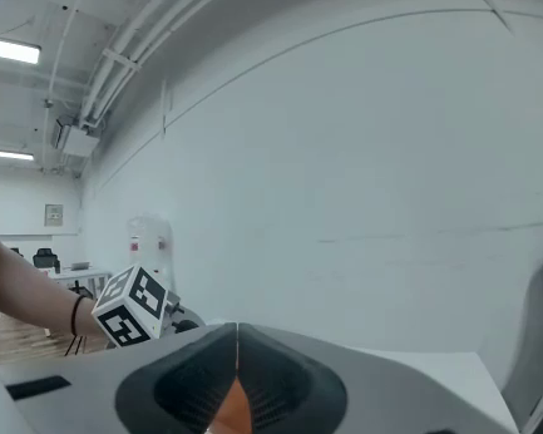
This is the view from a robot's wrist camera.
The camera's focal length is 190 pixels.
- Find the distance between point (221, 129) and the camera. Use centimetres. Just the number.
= 110
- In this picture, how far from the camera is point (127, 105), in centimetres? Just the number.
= 205
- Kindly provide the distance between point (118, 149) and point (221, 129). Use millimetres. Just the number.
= 2023
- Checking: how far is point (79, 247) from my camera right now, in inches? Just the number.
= 124
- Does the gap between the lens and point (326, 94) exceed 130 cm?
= No
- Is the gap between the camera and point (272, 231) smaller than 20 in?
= No
